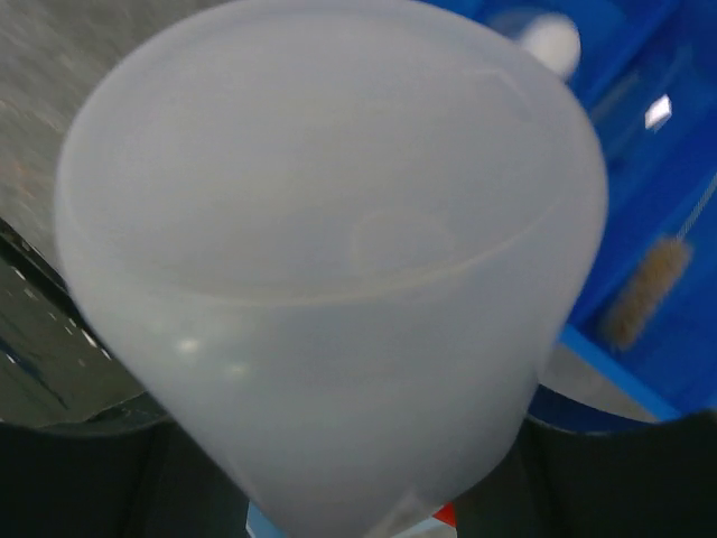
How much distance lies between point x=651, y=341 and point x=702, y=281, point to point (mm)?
around 56 millimeters
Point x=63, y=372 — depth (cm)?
around 35.6 centimeters
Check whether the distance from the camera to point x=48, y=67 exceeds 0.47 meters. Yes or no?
no
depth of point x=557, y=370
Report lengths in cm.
around 33.8 centimeters
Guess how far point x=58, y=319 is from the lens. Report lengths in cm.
around 34.7 centimeters
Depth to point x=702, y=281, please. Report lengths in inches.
around 12.2 inches
